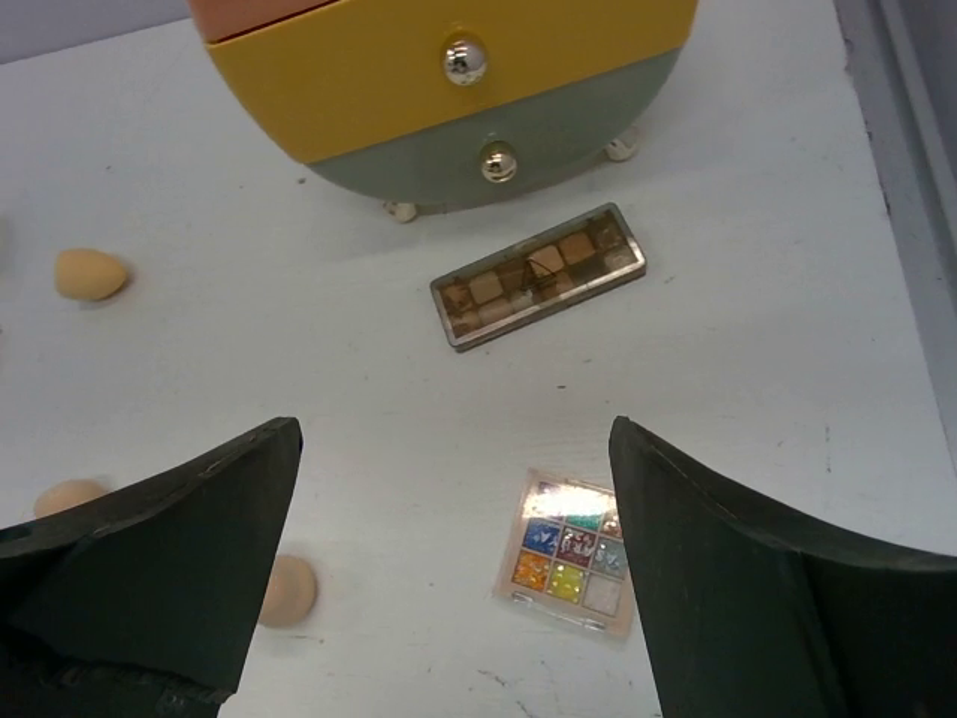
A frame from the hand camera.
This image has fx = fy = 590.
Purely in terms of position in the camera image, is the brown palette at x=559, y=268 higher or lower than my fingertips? In the camera image, the brown palette at x=559, y=268 appears higher than the fingertips.
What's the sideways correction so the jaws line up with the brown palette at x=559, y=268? Estimate: 5.6 cm to the right.
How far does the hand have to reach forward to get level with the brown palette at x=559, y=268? About 19.9 cm.
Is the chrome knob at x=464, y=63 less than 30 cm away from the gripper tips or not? Yep
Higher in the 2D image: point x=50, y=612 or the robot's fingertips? The robot's fingertips are higher in the 2D image.
